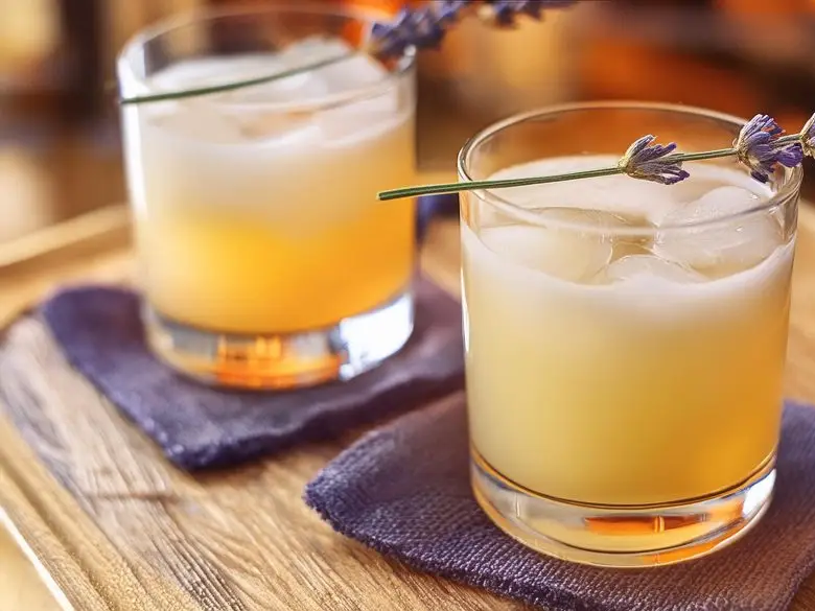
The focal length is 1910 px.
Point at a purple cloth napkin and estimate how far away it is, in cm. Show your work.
Location: (247, 415)
Opposite edges: (67, 356), (461, 385)
Size in pixels = √((461 − 67)² + (385 − 356)²) = 395 px
Physical size ≈ 12.1 cm
Depth = focal length × physical size / size in pixels = 1910 × 12.1 / 395 = 58.5 cm
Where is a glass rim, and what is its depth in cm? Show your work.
Location: (579, 226)
Opposite edges: (457, 159), (800, 181)
Size in pixels = √((800 − 457)² + (181 − 159)²) = 344 px
Physical size ≈ 8.6 cm
Depth = focal length × physical size / size in pixels = 1910 × 8.6 / 344 = 47.8 cm
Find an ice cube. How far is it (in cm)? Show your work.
Location: (555, 245)
Opposite edges: (480, 237), (612, 249)
Size in pixels = √((612 − 480)² + (249 − 237)²) = 133 px
Physical size ≈ 3.2 cm
Depth = focal length × physical size / size in pixels = 1910 × 3.2 / 133 = 46.0 cm
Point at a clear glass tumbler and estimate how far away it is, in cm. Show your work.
Location: (623, 337)
Opposite edges: (613, 102), (632, 565)
Size in pixels = √((632 − 613)² + (565 − 102)²) = 463 px
Physical size ≈ 11.7 cm
Depth = focal length × physical size / size in pixels = 1910 × 11.7 / 463 = 48.3 cm
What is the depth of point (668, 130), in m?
0.531
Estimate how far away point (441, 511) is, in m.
0.518
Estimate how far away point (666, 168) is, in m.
0.458
